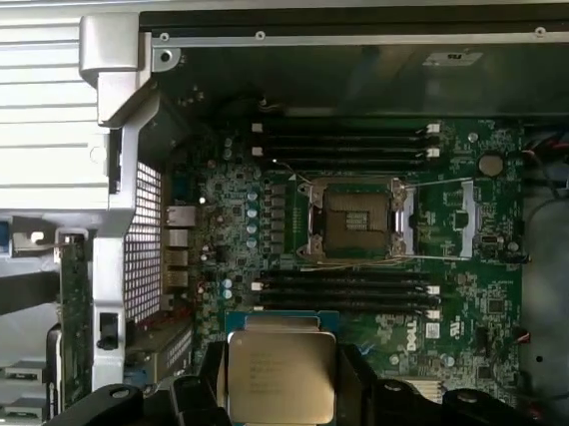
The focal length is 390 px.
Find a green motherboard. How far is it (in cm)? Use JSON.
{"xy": [427, 301], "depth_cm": 33.7}
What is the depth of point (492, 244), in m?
0.336
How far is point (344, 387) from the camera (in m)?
0.130
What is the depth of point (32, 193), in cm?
38.8
